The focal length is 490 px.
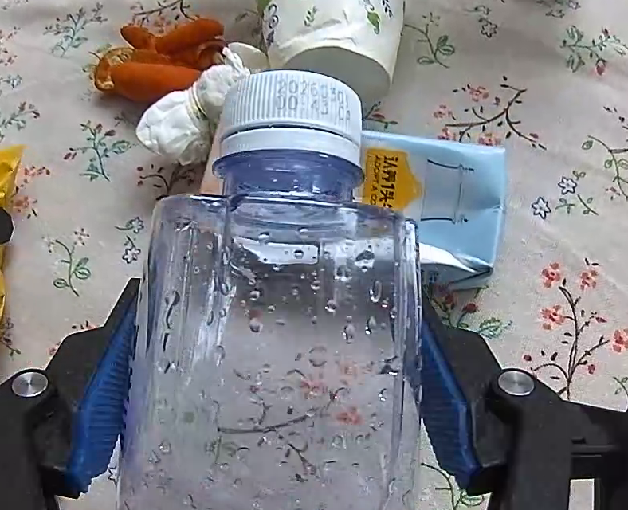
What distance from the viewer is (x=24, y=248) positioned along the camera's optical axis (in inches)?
9.00

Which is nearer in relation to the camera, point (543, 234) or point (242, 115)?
point (242, 115)

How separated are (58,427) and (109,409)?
0.044ft

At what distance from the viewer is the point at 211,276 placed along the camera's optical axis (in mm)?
90

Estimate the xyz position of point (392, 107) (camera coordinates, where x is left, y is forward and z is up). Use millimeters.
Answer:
(-39, 229, 70)

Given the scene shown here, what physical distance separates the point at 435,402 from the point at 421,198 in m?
0.103

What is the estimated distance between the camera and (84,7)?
28.1 centimetres

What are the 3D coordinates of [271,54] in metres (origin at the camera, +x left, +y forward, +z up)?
(0.018, 0.200, 0.086)

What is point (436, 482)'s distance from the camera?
17.5 cm

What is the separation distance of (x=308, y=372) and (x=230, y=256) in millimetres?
26

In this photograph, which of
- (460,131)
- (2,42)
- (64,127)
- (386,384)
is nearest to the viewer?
(386,384)

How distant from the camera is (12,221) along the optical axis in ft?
0.724

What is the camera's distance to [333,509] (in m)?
0.085

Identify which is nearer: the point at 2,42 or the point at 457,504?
the point at 457,504

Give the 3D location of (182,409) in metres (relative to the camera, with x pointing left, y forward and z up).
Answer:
(0.024, 0.087, -0.030)

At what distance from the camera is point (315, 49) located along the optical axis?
186 millimetres

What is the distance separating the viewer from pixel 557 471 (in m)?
0.063

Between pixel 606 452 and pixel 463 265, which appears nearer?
pixel 606 452

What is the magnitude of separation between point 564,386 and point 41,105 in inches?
12.44

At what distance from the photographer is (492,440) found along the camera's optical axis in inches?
2.99

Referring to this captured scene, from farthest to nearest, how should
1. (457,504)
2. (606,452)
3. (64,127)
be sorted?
(64,127) > (457,504) > (606,452)

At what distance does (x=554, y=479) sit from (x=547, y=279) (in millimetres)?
148

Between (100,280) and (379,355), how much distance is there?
0.168 meters
